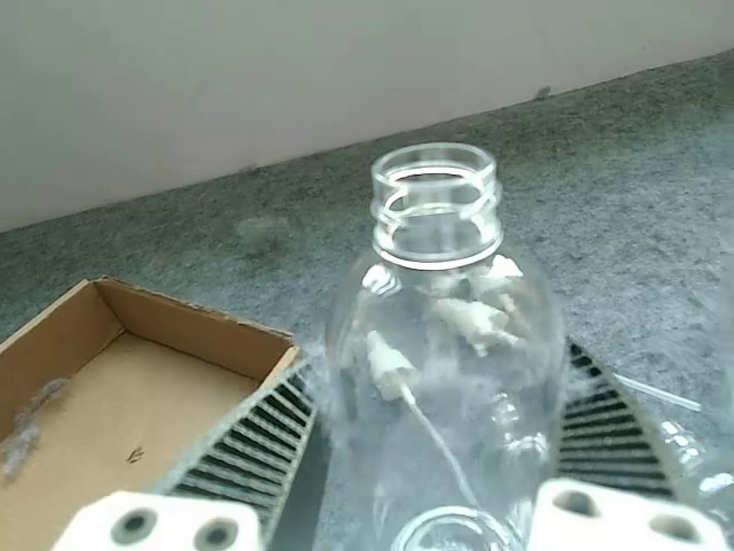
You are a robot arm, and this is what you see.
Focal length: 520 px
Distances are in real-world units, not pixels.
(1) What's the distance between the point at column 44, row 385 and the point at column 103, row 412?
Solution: about 4.1 cm
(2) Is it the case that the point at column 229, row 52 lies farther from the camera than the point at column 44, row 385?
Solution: yes
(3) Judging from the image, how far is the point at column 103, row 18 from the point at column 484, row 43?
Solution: about 28.6 cm
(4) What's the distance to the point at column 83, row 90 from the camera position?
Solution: about 39.2 cm
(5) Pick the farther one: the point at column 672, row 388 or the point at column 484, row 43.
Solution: the point at column 484, row 43
